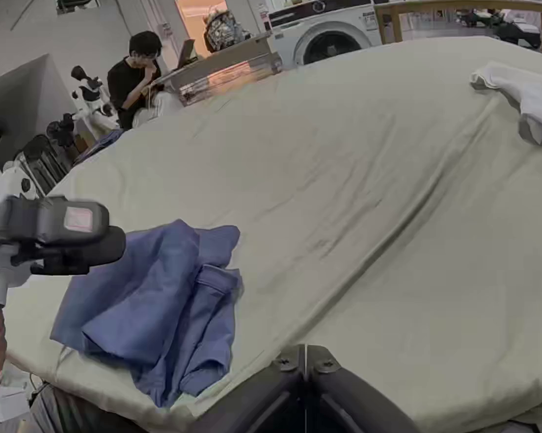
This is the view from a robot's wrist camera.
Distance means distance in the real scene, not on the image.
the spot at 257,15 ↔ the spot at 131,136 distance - 589 cm.
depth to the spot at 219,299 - 25 cm.
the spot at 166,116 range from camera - 117 cm.
